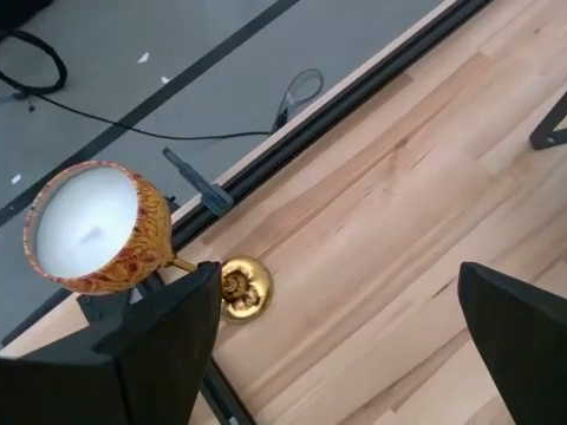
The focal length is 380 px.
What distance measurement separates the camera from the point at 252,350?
0.37 meters

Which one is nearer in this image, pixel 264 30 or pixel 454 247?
pixel 454 247

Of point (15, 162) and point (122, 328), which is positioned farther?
point (15, 162)

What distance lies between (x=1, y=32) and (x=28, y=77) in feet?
0.72

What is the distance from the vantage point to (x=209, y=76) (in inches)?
63.00

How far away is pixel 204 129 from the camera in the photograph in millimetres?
1516

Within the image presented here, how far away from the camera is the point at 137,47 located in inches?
68.50

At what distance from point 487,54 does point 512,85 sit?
0.157 ft

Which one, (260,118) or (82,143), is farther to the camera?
(82,143)

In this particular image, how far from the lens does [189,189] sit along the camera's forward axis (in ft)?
4.72

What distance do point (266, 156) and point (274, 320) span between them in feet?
0.56

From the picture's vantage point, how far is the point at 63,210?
7.58 inches

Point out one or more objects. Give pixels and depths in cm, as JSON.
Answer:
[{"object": "gold-red patterned cup candle", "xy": [98, 228], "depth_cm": 18.3}]

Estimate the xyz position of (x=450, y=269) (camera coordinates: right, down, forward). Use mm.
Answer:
(158, 54, 350)

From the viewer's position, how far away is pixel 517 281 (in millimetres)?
87

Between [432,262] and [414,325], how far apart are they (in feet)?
0.20

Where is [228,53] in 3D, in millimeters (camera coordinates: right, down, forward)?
(-227, -663, 1618)

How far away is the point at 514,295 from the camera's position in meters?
0.08
